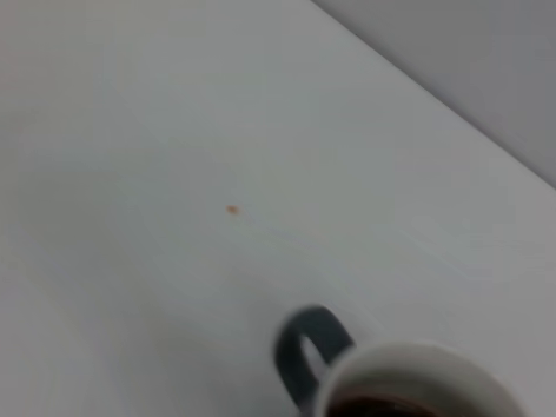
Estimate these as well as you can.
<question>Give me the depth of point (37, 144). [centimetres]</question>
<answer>Somewhere near 42.0 cm.</answer>
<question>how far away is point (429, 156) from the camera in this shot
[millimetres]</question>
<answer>It's about 466 mm away.</answer>
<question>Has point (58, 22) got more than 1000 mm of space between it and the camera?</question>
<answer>No.</answer>
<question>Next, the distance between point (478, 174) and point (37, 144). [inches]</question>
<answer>It comes to 10.8 in.</answer>
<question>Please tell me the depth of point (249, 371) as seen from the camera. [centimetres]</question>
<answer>It's roughly 34.2 cm from the lens.</answer>
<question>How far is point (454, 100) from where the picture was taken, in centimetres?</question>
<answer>It's about 49.8 cm away.</answer>
